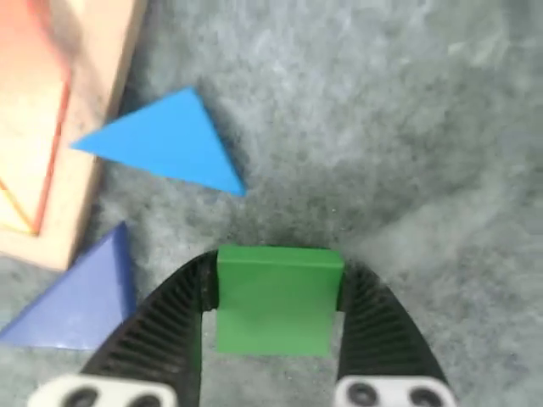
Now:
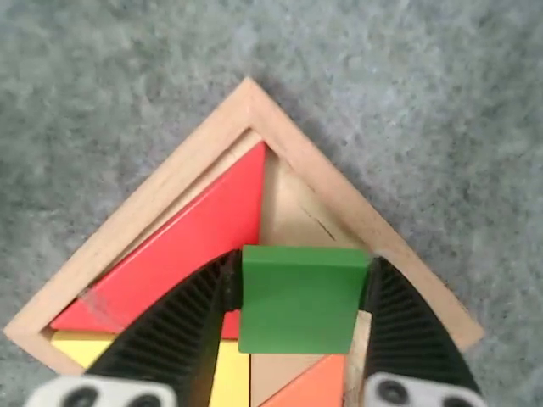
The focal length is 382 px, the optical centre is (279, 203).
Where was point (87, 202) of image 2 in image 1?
out of view
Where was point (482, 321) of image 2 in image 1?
out of view
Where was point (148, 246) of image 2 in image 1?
out of view
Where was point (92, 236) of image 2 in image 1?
out of view
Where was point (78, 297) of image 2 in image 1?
out of view
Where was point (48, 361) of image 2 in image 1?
out of view
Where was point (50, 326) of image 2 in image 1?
out of view
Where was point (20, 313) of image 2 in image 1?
out of view
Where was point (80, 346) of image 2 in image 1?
out of view
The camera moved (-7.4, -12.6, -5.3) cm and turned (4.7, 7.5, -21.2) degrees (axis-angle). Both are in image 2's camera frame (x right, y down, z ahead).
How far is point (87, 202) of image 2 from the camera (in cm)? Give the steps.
Match in image 1: out of view, so can't triangulate
Depth by eye: about 12.9 cm
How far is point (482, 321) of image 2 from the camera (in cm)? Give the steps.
Match in image 1: out of view, so can't triangulate
Depth by eye: about 15.0 cm
